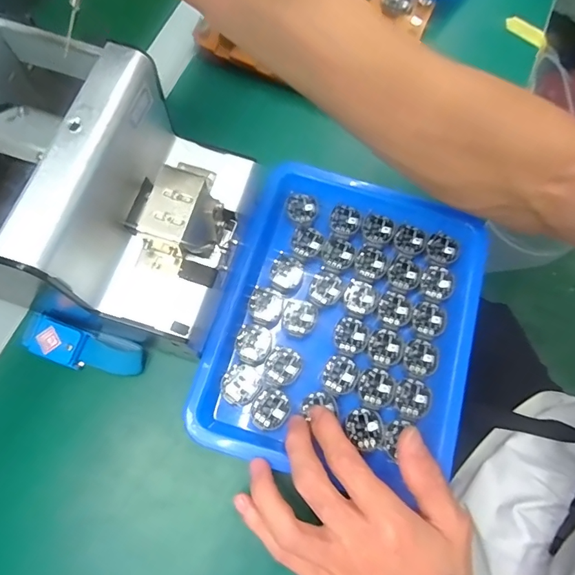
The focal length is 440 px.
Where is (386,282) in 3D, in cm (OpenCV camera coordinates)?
(7.4, -0.4, 32.9)

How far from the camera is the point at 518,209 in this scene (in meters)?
0.286

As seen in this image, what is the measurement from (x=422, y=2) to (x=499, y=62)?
0.249 m

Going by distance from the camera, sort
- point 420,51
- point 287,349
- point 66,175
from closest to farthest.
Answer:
point 66,175
point 420,51
point 287,349

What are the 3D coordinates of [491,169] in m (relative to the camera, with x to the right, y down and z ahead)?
(0.122, -0.071, 0.264)

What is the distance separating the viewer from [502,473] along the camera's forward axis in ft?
1.469

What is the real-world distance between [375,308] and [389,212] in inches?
3.09

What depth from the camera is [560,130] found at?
0.860 feet

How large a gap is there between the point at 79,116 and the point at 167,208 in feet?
0.195

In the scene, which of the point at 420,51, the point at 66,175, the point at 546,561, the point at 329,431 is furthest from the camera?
the point at 546,561

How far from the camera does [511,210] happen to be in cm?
28.9

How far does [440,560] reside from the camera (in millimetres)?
243

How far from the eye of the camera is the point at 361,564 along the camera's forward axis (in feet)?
0.775

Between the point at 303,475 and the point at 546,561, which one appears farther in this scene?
the point at 546,561

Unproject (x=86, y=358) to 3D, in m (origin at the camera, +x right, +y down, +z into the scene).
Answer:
(-0.140, 0.049, 0.305)

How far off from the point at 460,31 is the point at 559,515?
573mm

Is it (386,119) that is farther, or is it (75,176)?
(386,119)

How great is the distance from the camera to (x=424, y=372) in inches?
12.13

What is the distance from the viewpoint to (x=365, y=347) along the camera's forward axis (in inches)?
12.28

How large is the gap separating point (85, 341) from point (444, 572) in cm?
26.1

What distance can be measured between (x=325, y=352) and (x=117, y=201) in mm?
167

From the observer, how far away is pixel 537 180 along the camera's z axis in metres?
0.265
